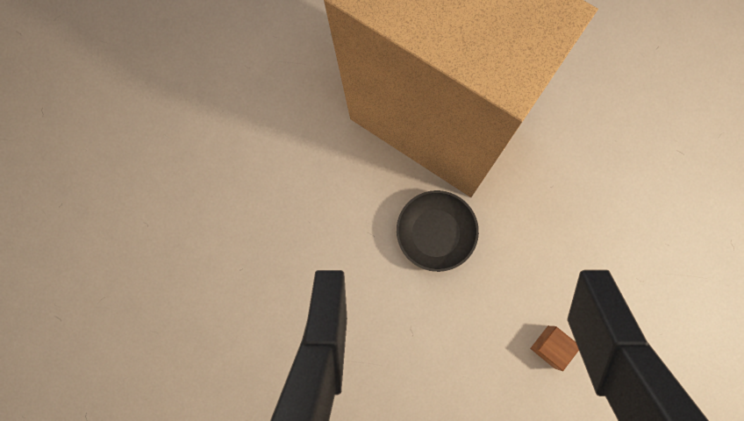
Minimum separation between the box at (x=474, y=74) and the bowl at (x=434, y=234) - 1.1 centimeters
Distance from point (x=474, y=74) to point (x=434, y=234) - 22.6 centimeters
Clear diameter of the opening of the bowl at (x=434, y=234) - 7.5 centimeters
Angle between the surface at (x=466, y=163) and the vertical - 0°
